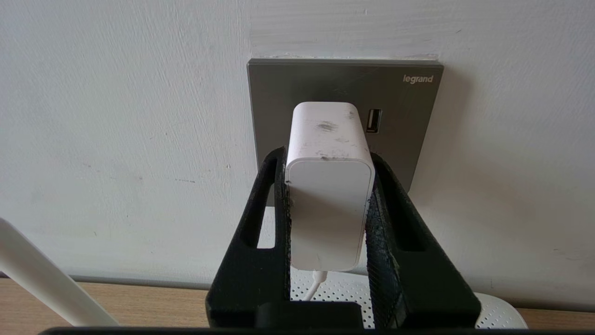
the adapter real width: 3 centimeters.
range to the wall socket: 14 centimeters.
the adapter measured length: 7 centimeters.
